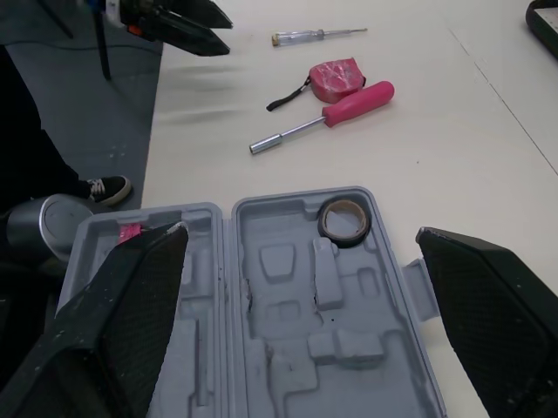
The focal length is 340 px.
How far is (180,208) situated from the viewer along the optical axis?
285 millimetres

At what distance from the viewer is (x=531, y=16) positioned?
43.0 centimetres

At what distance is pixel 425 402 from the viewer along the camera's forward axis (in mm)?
207

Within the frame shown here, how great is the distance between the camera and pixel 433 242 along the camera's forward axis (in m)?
0.093

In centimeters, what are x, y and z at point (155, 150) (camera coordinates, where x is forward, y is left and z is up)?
(35.4, 13.0, 6.4)

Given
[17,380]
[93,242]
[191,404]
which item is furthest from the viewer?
[93,242]

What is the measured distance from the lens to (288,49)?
0.442m

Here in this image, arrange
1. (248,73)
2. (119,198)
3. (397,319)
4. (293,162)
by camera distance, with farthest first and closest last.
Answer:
1. (119,198)
2. (248,73)
3. (293,162)
4. (397,319)

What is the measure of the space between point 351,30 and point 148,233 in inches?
18.09

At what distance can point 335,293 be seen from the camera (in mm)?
245

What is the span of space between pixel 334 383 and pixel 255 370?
5.1cm

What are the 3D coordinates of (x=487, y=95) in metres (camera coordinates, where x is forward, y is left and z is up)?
(0.383, -0.235, 0.133)

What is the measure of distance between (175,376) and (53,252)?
0.222 meters

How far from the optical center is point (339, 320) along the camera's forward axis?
9.43 inches

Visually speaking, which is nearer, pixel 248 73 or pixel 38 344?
pixel 38 344

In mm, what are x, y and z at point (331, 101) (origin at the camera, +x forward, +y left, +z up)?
(374, -56, 121)

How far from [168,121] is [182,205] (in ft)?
0.455

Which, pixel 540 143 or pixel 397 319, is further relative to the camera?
pixel 540 143

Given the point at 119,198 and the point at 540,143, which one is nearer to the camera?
the point at 540,143

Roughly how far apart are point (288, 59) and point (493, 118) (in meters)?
0.248

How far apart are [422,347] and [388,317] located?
0.029 metres

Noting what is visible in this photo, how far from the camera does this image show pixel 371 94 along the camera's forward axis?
13.93 inches

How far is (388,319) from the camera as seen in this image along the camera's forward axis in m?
0.237
